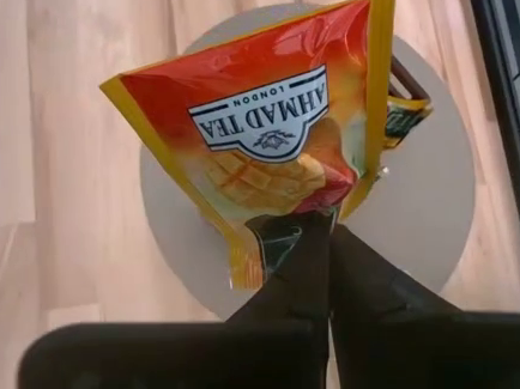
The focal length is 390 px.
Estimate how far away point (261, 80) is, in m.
0.085
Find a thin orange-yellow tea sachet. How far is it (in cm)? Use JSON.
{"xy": [255, 114], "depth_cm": 9.0}
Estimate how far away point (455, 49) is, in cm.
49.8
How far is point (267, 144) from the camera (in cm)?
9.4
